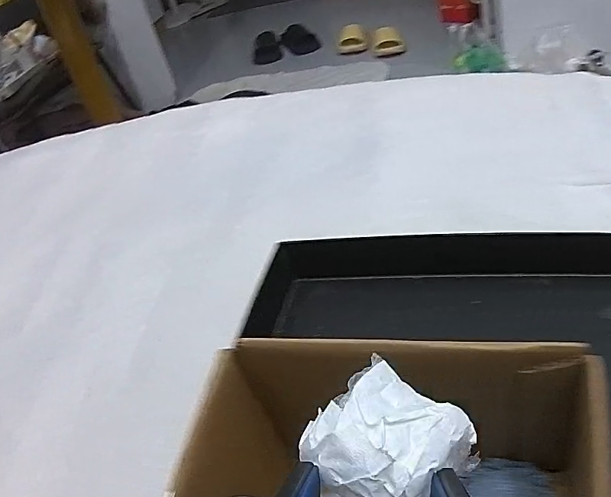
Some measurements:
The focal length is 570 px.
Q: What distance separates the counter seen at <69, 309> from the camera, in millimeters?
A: 484 mm
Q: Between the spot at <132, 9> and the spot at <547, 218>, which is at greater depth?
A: the spot at <132, 9>
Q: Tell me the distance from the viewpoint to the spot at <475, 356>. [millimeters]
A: 212 mm
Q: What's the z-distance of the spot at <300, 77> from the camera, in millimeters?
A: 1845 mm
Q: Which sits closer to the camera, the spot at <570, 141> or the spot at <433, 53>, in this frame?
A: the spot at <570, 141>
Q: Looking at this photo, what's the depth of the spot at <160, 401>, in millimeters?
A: 371 mm
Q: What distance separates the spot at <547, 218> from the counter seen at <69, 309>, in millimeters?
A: 415 mm
